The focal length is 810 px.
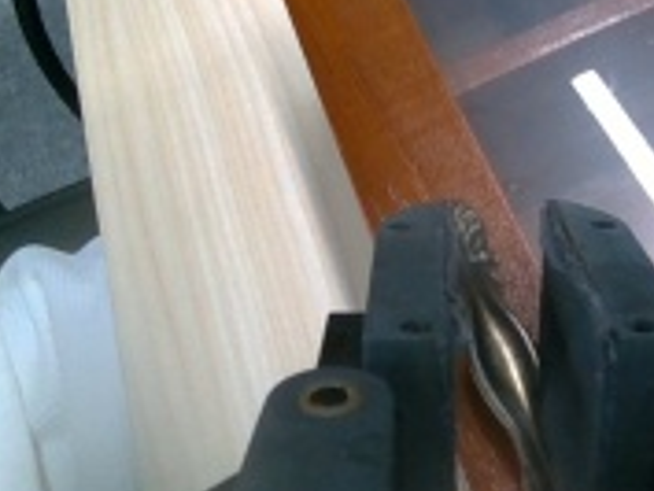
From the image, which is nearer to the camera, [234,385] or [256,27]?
[234,385]

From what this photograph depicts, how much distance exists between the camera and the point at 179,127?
24.3 centimetres

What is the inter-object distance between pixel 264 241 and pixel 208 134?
0.144 ft

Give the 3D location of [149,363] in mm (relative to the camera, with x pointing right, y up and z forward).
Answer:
(-43, -29, 206)

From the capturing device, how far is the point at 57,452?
270 millimetres

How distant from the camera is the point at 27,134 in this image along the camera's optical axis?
1356 millimetres

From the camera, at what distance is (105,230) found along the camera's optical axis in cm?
23.4

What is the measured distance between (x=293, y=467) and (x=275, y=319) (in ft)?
0.449

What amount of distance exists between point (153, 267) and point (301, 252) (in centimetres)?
4.2

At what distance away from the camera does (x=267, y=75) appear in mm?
240

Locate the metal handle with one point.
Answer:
(511, 378)

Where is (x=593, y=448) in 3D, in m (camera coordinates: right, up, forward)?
(0.026, -0.020, 0.078)

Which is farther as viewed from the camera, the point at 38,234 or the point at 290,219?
the point at 38,234

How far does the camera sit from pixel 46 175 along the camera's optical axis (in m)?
1.297

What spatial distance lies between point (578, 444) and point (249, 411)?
11.7 cm

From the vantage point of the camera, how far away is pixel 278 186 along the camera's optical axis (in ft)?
0.718

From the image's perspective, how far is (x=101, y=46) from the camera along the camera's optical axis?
0.275 meters

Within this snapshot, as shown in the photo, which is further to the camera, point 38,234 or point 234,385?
point 38,234
